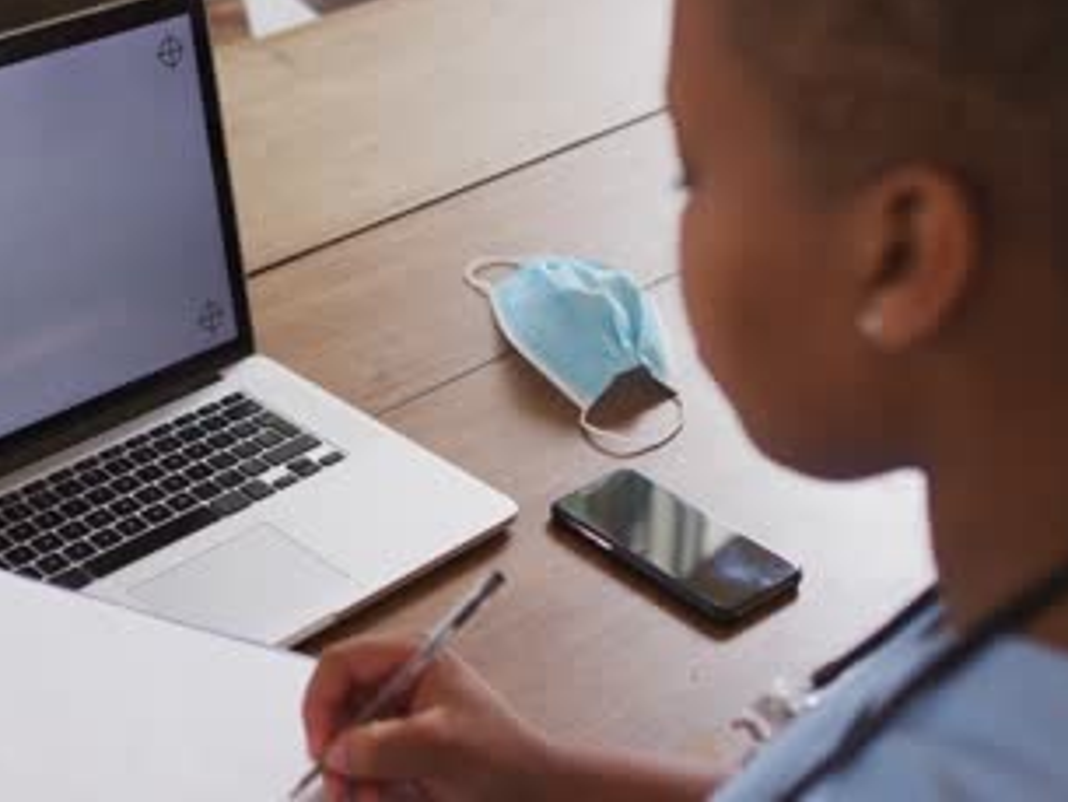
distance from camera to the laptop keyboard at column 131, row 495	157 centimetres
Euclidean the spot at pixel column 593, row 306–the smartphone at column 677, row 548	19 centimetres
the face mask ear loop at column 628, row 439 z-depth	165 centimetres
